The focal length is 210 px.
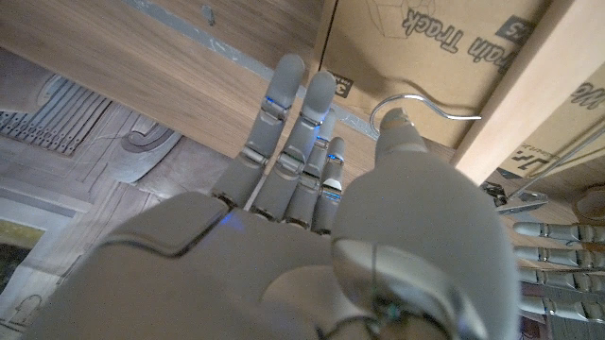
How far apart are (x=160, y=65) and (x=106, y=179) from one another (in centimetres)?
25.5

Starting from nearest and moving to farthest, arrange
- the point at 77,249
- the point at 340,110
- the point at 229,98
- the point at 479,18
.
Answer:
the point at 479,18 < the point at 340,110 < the point at 229,98 < the point at 77,249

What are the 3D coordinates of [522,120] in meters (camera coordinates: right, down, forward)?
(0.142, -0.035, 0.138)

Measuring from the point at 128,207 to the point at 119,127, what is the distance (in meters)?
0.16

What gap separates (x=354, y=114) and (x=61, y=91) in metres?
0.59

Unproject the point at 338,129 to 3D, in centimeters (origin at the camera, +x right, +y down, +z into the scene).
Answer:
(4.6, -6.2, 29.8)

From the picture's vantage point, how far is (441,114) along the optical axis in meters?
0.15

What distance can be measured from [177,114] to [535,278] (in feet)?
1.92

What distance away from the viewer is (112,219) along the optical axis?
0.39 metres

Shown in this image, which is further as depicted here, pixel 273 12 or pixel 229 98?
pixel 229 98

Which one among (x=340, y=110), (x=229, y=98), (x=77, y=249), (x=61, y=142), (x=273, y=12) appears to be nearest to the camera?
(x=273, y=12)

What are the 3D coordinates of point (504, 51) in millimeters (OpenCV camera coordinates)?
(110, -65, 117)

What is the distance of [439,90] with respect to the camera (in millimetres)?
142

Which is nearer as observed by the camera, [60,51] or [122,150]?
[60,51]

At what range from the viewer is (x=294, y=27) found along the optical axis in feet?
0.67

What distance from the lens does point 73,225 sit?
372mm

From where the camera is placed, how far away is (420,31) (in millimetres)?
120

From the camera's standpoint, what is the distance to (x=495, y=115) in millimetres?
141

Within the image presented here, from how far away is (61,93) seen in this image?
43.2 cm

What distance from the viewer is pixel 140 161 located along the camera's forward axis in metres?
0.43

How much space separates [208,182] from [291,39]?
342mm

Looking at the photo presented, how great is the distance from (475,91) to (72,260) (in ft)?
1.90

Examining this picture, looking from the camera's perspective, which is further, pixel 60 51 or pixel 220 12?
pixel 60 51
